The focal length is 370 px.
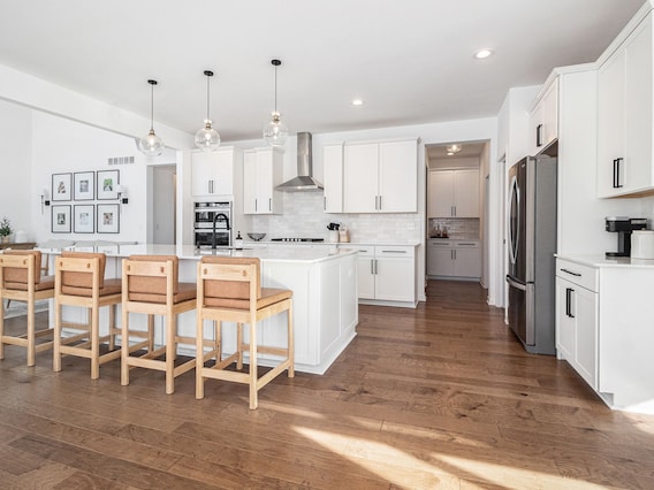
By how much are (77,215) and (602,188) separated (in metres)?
8.49

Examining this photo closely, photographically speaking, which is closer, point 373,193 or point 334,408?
point 334,408

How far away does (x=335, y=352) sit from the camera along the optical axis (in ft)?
10.3

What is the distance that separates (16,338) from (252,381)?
222 cm

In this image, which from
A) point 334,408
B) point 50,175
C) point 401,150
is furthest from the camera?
point 50,175

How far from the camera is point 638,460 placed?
5.51ft

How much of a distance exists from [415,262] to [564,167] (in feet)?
7.91

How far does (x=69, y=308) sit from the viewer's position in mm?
3617

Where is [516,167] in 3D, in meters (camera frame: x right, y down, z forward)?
(1.81, -0.74, 3.47)

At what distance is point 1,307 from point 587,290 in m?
4.51

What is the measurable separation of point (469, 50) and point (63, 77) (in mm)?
4213

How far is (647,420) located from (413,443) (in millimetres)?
1391

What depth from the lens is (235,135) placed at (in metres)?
6.33

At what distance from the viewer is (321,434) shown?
1.92 meters

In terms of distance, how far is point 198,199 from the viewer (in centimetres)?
629

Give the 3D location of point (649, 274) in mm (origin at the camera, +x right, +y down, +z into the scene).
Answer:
(1885, 171, 2106)

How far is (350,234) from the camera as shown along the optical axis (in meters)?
6.08

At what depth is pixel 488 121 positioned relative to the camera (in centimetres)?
531

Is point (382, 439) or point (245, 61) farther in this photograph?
point (245, 61)

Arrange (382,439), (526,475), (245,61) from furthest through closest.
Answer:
(245,61) → (382,439) → (526,475)

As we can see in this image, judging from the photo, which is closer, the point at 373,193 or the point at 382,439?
the point at 382,439

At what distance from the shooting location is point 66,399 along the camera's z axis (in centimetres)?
233

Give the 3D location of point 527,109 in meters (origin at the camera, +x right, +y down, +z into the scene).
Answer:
(2.29, -1.54, 4.13)
